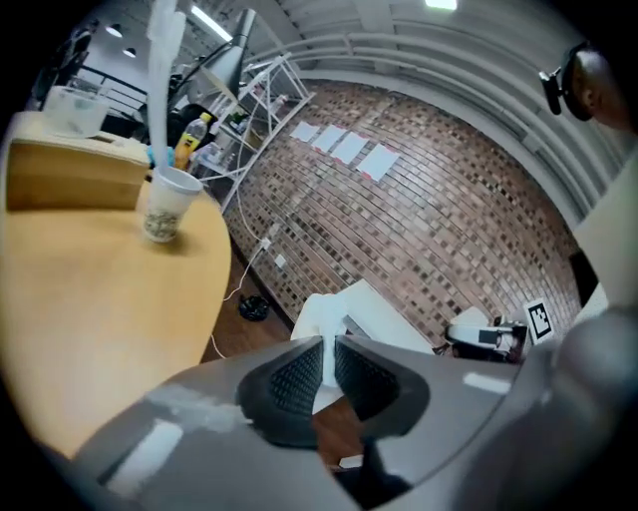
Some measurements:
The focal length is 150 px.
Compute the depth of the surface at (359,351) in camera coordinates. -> 3.3 in
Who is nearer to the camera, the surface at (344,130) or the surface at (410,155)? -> The surface at (410,155)
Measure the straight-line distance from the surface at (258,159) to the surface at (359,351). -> 80.8 in
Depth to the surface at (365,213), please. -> 40.6 in
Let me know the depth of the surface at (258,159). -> 59.0 in
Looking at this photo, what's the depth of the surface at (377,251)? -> 39.0 in
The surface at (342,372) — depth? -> 3.8 in
